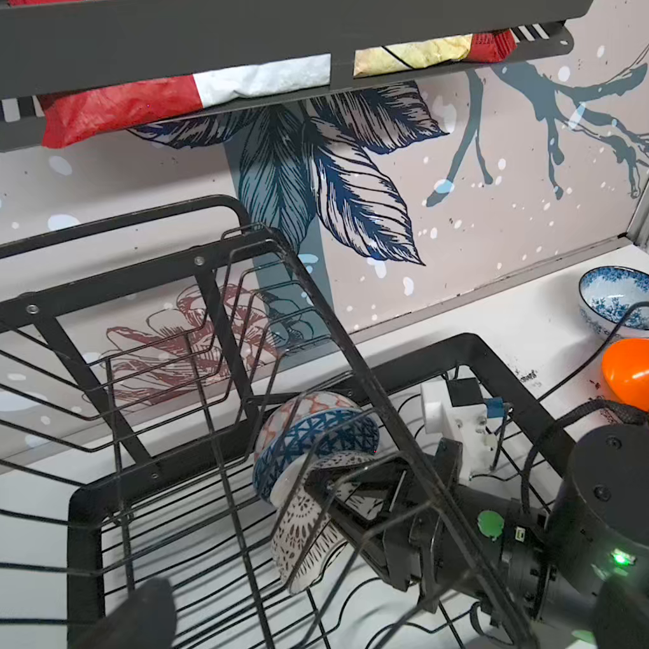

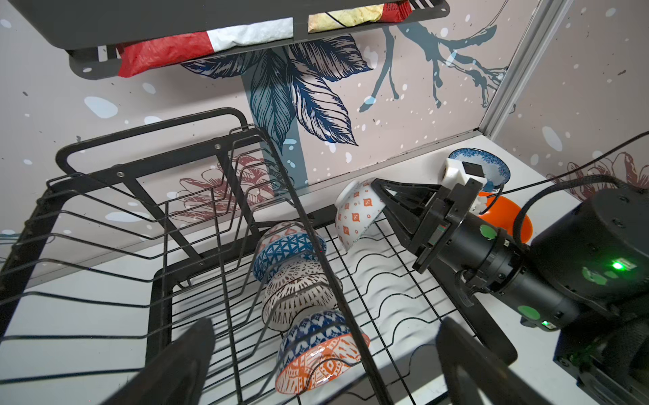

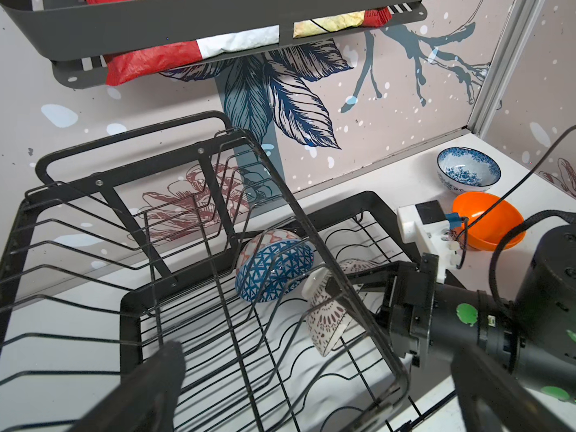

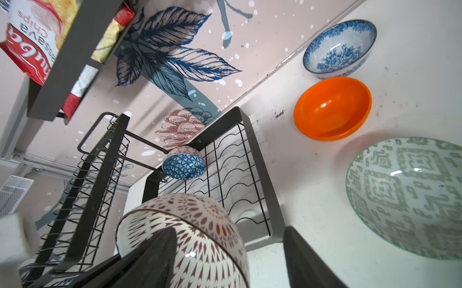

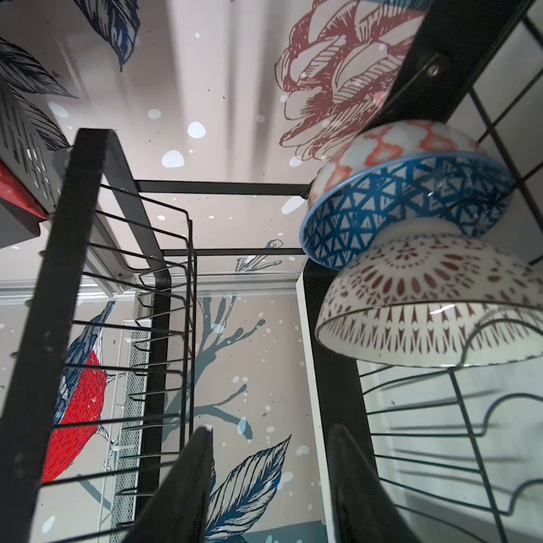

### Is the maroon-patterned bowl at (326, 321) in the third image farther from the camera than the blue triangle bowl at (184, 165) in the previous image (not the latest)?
No.

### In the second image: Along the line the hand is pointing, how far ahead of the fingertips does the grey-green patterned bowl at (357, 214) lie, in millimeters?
182 mm.

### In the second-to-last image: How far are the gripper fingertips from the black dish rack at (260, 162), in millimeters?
223 mm.

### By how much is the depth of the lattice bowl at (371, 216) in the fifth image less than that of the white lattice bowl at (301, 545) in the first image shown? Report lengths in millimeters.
59 mm.

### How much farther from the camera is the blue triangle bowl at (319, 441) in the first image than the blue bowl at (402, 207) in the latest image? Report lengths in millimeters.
108 mm.

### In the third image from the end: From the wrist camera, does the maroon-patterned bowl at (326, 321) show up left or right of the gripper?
Right.

